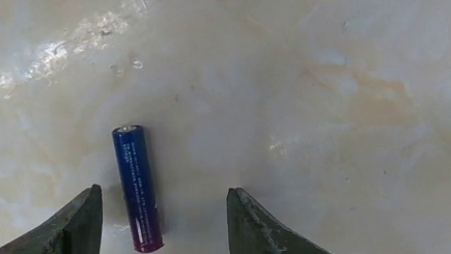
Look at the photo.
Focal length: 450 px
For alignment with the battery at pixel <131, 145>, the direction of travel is left.
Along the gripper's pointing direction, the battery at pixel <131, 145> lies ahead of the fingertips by 1.1 centimeters.
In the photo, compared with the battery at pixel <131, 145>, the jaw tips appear lower.
